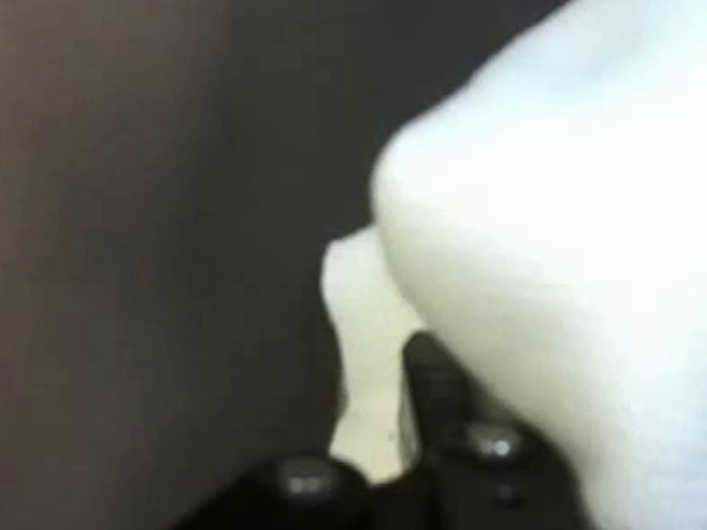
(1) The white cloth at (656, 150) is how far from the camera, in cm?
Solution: approx. 13.2 centimeters
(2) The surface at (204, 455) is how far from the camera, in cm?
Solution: approx. 18.8 centimeters
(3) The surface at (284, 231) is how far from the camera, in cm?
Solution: approx. 18.6 centimeters
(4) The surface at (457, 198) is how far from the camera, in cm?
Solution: approx. 13.5 centimeters
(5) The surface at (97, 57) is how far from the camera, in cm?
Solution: approx. 18.4 centimeters
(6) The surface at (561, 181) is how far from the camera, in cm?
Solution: approx. 13.1 centimeters
